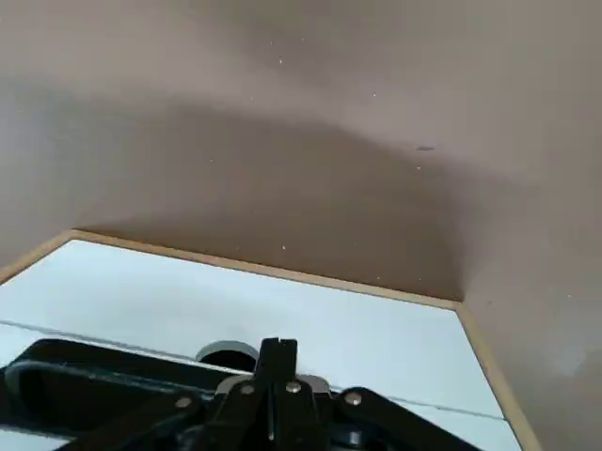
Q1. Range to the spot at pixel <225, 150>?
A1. 27.0 centimetres.

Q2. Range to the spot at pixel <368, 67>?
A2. 23.9 centimetres.

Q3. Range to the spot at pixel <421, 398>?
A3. 20.9 centimetres.

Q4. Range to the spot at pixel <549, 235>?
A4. 27.4 centimetres.

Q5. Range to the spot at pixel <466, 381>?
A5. 22.8 centimetres.

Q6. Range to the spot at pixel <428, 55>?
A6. 23.3 centimetres.

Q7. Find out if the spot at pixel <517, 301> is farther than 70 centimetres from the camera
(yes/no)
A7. No.

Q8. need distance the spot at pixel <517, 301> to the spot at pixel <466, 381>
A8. 11.0 centimetres.

